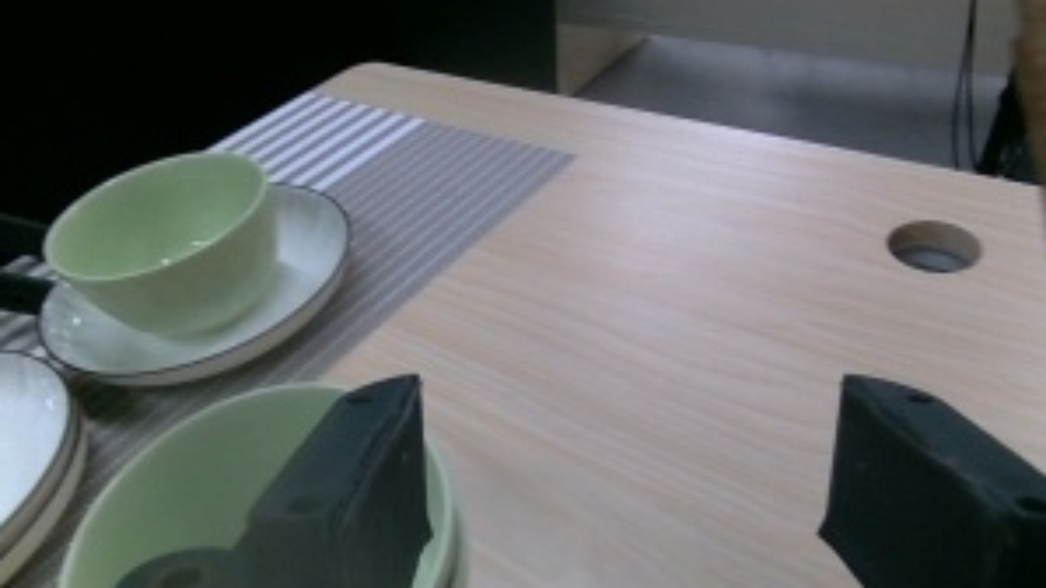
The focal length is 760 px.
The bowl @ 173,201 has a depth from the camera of 0.462 m.
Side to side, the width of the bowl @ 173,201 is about 0.112 m.
